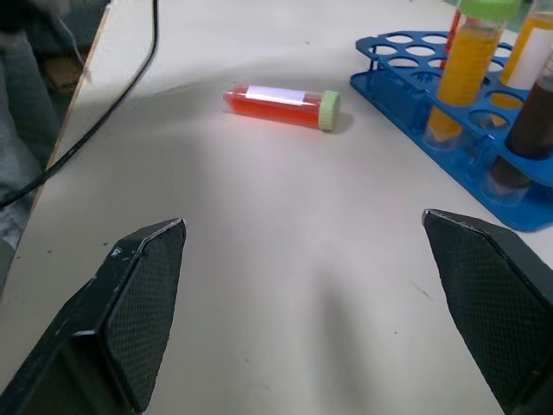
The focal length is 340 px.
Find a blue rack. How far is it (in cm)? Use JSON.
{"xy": [400, 82], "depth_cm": 30.0}
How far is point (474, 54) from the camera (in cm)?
23.7
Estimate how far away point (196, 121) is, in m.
0.32
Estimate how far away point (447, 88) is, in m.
0.26
